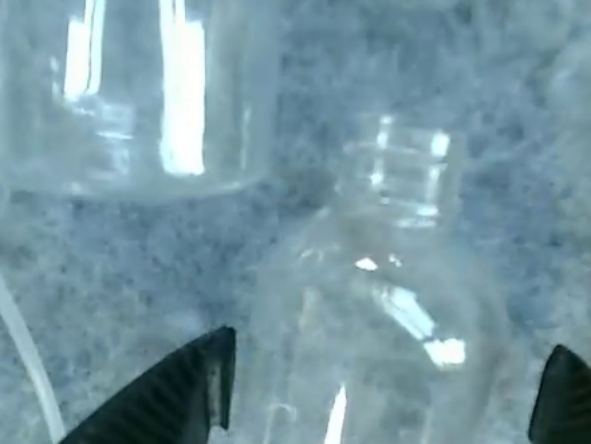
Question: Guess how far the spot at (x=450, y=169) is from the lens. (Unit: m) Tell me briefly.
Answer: 0.115m, roughly.

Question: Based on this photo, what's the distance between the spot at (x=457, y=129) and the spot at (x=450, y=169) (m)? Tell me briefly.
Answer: Around 0.008m.

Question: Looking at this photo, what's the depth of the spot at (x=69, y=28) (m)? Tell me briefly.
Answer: Somewhere near 0.105m.

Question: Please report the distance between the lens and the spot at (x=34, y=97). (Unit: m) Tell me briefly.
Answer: Roughly 0.108m from the viewpoint.

